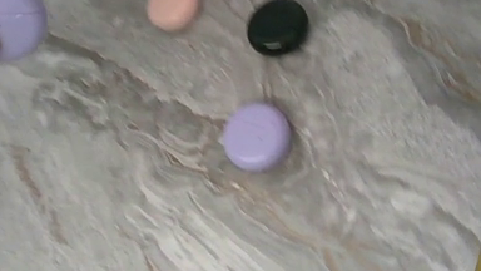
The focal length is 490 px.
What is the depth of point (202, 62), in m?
0.412
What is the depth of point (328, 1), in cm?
38.5
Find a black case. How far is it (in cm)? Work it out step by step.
Position in the image: (278, 25)
Endpoints: (247, 27), (308, 27)
Size in the image = 308 - 247 = 61 px
Real size ~ 4.8 cm
Distance = focal length * real size / size in the image = 490 * 4.8 / 61 = 38.6 cm
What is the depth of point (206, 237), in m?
0.350
